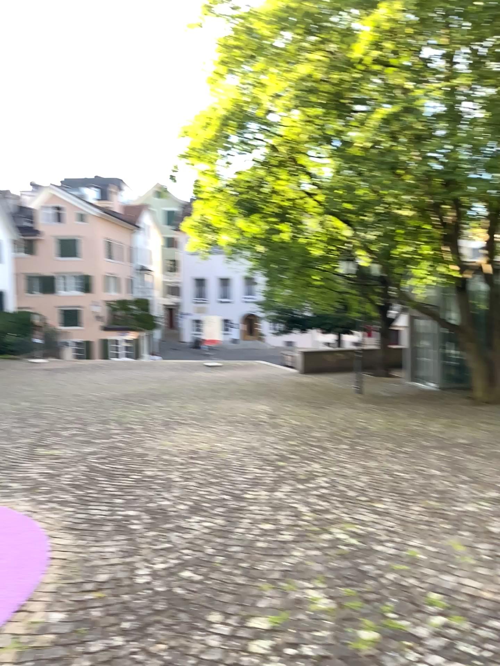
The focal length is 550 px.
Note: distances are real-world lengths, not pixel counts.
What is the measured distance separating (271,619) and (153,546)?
1.16m

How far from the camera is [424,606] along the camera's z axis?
2564 millimetres

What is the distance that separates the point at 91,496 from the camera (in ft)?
15.1

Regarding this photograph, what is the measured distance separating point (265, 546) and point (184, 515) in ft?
2.86

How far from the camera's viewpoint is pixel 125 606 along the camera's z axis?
2.67 meters

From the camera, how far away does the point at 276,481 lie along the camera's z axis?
4.80 metres

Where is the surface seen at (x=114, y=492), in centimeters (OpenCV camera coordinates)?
(-115, 142, 473)

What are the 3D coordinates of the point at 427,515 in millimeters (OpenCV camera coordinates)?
(1227, 1306, 3811)

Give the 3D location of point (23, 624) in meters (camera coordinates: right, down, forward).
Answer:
(-1.04, 1.37, 2.54)

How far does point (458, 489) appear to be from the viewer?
14.5 ft

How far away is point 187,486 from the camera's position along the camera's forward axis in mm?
4758

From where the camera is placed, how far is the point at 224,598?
2699 millimetres

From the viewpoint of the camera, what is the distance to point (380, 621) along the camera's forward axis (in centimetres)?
244

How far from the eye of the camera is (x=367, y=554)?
3.17m
